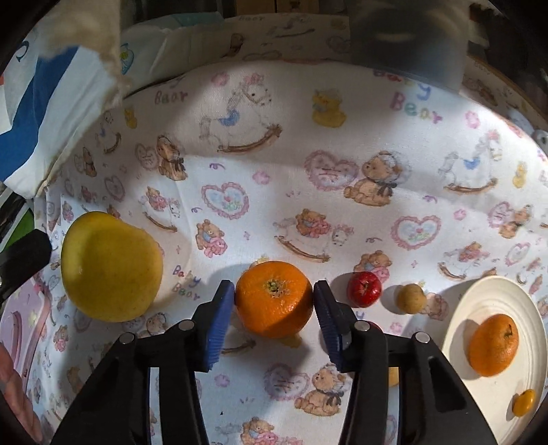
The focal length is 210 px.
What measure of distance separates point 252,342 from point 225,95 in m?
0.150

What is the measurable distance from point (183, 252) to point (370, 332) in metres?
0.163

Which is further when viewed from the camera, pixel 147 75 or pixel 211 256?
pixel 211 256

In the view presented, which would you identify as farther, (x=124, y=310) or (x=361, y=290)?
(x=361, y=290)

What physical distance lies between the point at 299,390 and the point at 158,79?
22.3 cm

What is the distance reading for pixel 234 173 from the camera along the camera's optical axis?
0.405ft

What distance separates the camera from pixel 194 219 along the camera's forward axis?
163 mm

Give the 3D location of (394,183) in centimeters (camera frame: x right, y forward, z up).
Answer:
(6.5, 9.9, 2.6)

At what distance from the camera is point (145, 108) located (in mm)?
101

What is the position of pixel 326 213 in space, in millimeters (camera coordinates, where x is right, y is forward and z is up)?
(32, 127, 11)

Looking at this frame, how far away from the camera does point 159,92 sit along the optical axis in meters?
0.094

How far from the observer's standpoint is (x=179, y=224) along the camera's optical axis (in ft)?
0.560

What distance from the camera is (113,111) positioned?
0.107 meters

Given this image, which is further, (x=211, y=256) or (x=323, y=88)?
(x=211, y=256)

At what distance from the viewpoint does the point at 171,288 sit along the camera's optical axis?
159 mm

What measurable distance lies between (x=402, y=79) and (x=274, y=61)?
0.202 feet

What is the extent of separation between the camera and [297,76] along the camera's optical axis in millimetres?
77

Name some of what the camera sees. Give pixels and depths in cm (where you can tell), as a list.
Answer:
- small tan fruit (411,298): 12.2 cm
- white plate (486,294)
- small red fruit (364,289): 13.0 cm
- yellow fruit (110,270): 9.4 cm
- dark box (408,38)
- tiny orange fruit (524,402)
